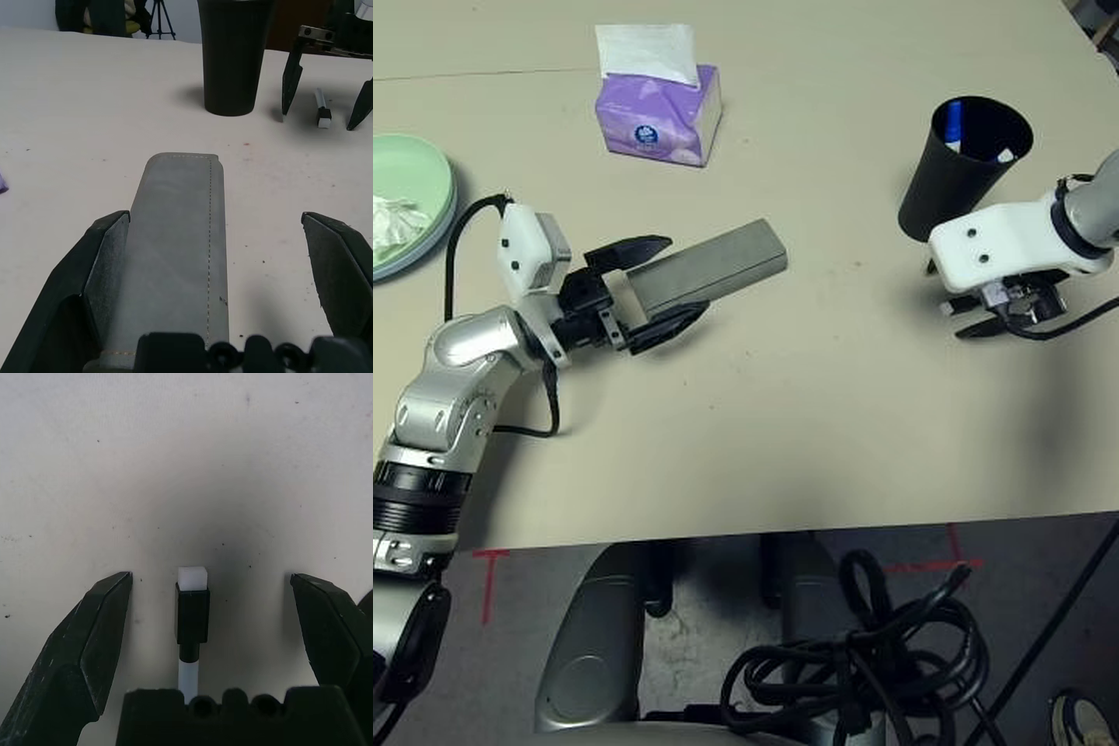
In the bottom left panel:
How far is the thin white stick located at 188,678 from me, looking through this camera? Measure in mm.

134mm

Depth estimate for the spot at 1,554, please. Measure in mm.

109mm

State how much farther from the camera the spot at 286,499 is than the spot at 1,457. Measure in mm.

22mm

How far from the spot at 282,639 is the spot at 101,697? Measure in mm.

88mm

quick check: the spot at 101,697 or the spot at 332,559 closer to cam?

the spot at 101,697

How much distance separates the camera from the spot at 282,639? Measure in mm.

142mm

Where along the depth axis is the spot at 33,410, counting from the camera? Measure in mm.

96mm

